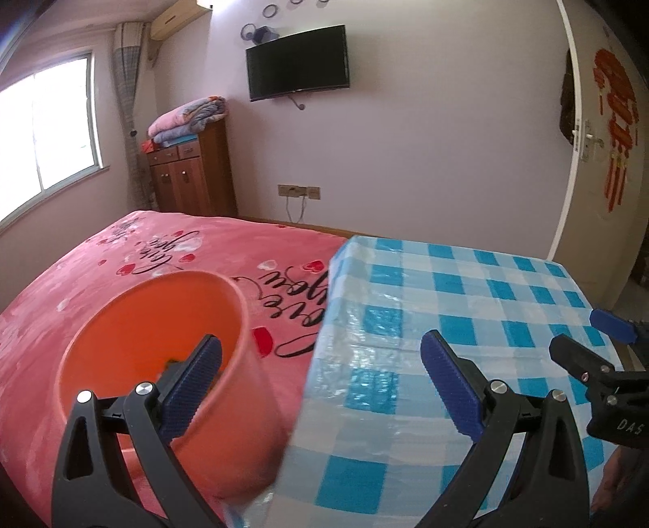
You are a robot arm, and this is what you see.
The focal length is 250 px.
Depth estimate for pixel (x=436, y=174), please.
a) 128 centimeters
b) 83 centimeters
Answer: a
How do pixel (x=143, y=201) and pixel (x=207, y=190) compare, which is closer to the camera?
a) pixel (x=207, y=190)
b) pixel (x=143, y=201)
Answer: a
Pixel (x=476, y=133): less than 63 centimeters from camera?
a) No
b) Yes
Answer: a
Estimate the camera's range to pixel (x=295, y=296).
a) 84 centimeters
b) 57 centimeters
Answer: b
